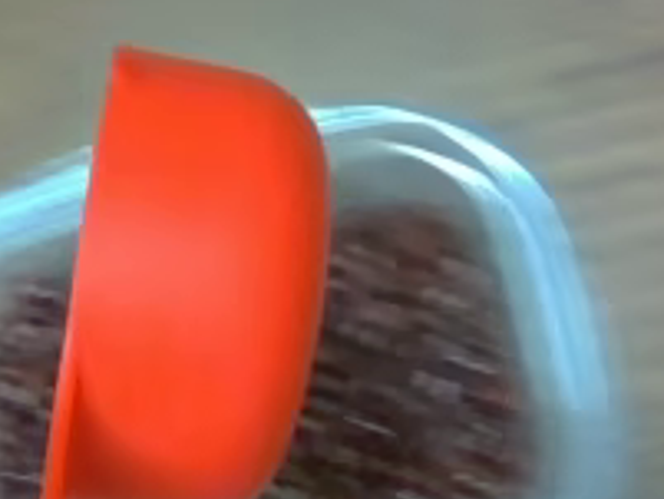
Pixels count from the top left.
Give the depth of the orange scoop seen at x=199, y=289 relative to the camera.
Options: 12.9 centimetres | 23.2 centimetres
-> 12.9 centimetres
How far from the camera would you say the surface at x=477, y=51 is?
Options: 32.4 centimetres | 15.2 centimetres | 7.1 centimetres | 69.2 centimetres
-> 32.4 centimetres
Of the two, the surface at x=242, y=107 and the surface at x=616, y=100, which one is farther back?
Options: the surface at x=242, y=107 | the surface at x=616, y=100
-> the surface at x=616, y=100
